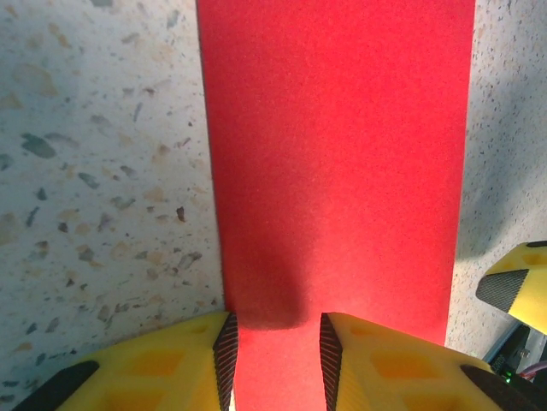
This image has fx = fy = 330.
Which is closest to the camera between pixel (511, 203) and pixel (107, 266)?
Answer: pixel (107, 266)
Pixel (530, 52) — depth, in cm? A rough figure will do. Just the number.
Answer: 18
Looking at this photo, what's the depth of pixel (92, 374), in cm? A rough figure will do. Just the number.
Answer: 6
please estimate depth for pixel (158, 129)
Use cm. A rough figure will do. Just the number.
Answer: 7
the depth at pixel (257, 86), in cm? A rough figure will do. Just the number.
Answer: 8
